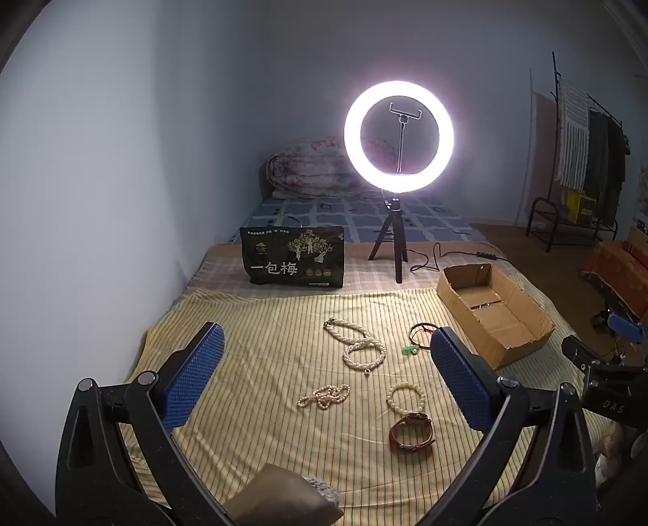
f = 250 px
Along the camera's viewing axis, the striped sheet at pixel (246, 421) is 0.288 m out.
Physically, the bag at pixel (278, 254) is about 0.237 m in length.
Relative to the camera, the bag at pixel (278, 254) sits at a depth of 0.566 m.
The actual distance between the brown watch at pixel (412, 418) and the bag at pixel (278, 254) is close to 0.434 m.
